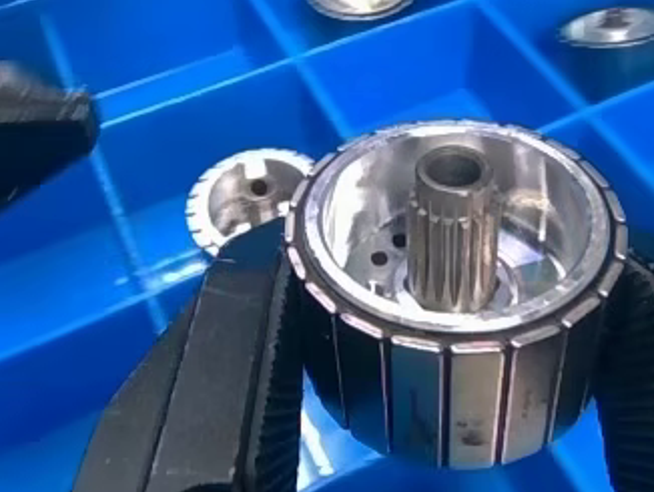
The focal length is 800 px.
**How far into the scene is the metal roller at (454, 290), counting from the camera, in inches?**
Around 3.2 inches

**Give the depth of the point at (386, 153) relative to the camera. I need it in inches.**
Around 3.6 inches

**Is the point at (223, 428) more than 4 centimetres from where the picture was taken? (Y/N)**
Y

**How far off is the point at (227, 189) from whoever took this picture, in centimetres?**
Around 19.4 centimetres

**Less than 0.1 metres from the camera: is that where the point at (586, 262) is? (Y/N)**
Y

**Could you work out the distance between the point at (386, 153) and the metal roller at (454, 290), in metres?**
Around 0.019 metres

